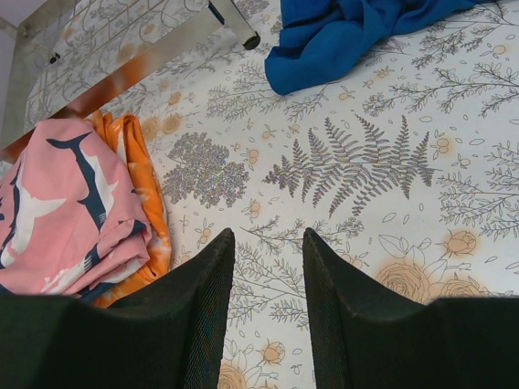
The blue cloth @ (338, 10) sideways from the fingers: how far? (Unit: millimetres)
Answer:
Right by 68 mm.
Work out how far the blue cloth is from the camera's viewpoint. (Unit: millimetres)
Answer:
Approximately 357 mm.
